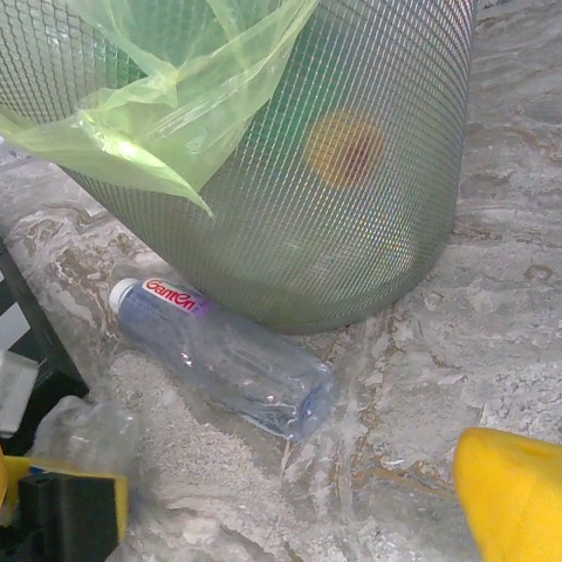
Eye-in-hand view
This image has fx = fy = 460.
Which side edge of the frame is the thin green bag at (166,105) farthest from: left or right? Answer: right
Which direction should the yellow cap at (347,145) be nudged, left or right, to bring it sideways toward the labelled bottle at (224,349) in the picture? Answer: left
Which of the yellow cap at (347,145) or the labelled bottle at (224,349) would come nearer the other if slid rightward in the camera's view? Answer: the labelled bottle
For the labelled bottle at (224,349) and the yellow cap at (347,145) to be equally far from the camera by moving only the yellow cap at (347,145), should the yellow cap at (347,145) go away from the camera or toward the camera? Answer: away from the camera
